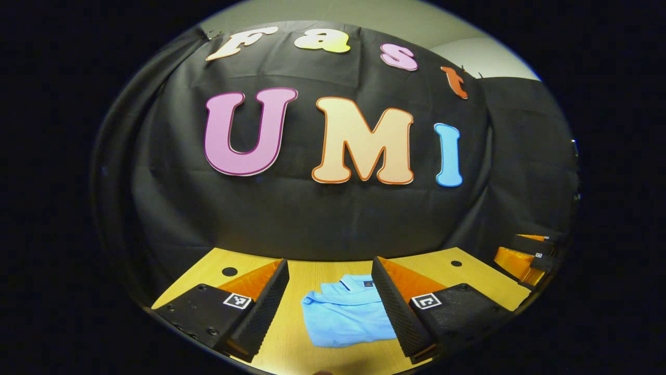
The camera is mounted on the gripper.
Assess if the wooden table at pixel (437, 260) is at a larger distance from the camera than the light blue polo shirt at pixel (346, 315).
Yes
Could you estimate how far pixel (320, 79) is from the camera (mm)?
Estimated at 438 mm.
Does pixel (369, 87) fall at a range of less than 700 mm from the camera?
Yes
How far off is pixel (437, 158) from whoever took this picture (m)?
About 0.526 m from the camera.
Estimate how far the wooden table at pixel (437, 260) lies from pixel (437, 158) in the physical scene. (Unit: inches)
Best guess: 17.8 in.
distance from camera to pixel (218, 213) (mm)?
Close to 443 mm.
